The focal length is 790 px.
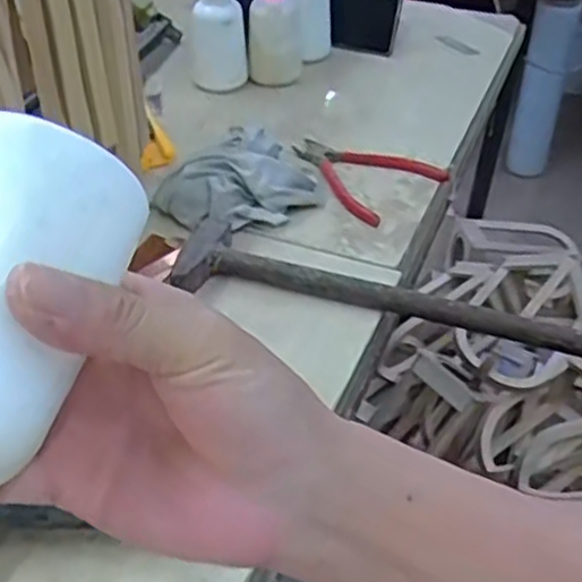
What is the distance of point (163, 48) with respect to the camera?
102.6 cm

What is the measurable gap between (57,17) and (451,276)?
0.976 m

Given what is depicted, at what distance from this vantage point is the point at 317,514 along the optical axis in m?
0.239

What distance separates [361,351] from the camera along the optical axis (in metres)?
0.590

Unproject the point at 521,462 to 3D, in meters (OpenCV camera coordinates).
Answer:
(0.318, 0.237, 1.106)

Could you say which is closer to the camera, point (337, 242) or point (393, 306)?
point (393, 306)

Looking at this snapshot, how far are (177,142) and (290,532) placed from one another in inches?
24.58

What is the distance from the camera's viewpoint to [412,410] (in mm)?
1377

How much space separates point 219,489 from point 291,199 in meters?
0.492

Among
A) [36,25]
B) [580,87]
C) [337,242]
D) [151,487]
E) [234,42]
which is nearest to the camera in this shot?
[151,487]

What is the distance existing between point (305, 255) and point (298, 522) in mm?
445

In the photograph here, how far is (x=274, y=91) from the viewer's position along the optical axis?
91.9cm

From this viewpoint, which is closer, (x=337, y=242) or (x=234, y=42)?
(x=337, y=242)

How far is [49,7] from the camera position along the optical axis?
23.43 inches

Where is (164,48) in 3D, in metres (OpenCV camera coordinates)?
(-0.166, -0.320, 1.026)

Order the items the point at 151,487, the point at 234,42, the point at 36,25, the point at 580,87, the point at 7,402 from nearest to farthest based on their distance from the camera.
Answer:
1. the point at 7,402
2. the point at 151,487
3. the point at 36,25
4. the point at 234,42
5. the point at 580,87

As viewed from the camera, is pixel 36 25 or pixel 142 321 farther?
pixel 36 25

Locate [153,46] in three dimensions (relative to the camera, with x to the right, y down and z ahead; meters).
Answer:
(-0.178, -0.316, 1.008)

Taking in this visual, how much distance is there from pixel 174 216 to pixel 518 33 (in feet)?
2.144

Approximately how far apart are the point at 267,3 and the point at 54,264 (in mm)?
740

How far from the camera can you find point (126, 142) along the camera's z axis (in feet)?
2.300

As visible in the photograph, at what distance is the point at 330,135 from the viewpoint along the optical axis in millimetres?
852

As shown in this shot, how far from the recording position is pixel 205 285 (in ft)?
2.099
